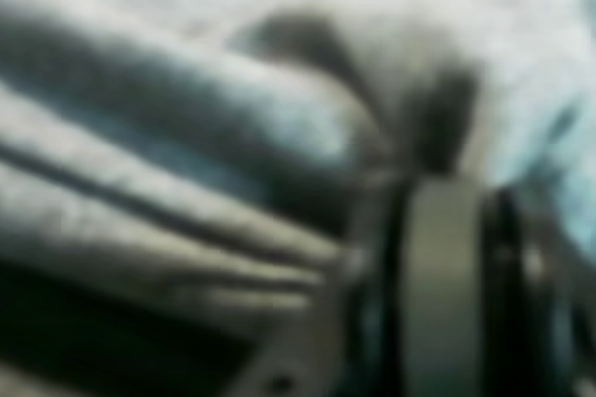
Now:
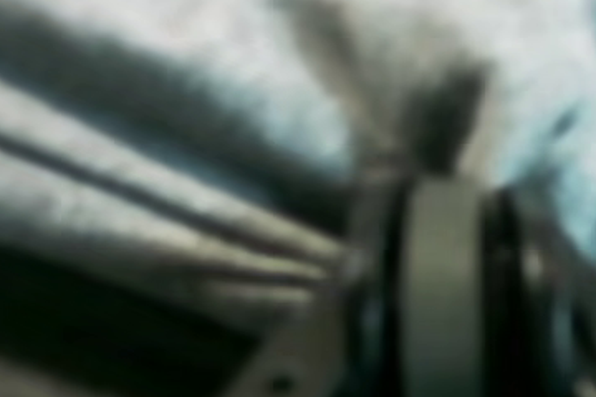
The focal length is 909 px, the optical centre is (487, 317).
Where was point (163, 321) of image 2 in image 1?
[167, 357]
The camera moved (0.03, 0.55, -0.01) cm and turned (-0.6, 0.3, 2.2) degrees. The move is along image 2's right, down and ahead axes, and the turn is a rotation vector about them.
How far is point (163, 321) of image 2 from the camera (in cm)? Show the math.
Same point in image 1: (167, 357)
Lens distortion: small
With the camera's turn undone = (167, 357) rotated by (0.6, -0.3, -2.2) degrees = (163, 360)
Shift in y = 360 − 321 = 39 px
Pixels from centre = 360 − 317 = 43 px
Depth = (focal length × move down − pixels from centre × move ahead) / shift = (909 × 0.55 − 43 × (-0.01)) / 39 = (499.95 − (-0.43)) / 39 = 500.38 / 39 = 12.8 cm
